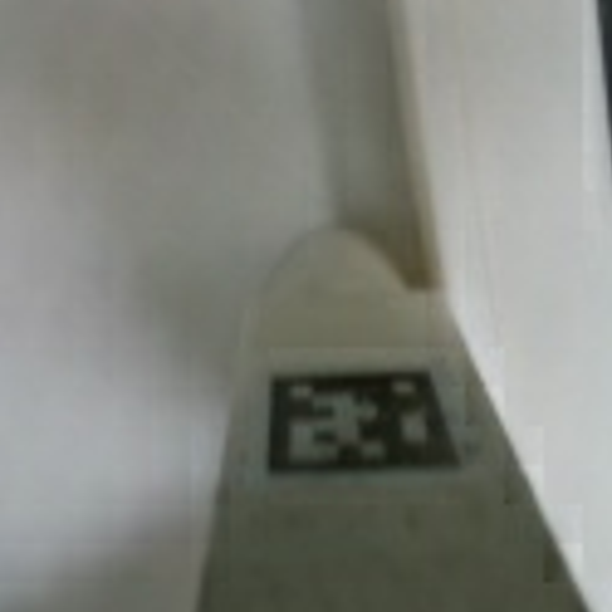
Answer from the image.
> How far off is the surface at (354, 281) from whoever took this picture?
The camera is 13.5 cm from the surface at (354, 281).
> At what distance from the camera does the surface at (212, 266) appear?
Somewhere near 13.9 cm.
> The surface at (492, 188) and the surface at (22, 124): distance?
That's roughly 8.0 cm.
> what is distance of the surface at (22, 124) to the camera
About 13.5 cm from the camera.
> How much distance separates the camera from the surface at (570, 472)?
Maybe 12.2 cm.
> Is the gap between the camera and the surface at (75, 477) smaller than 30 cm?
Yes
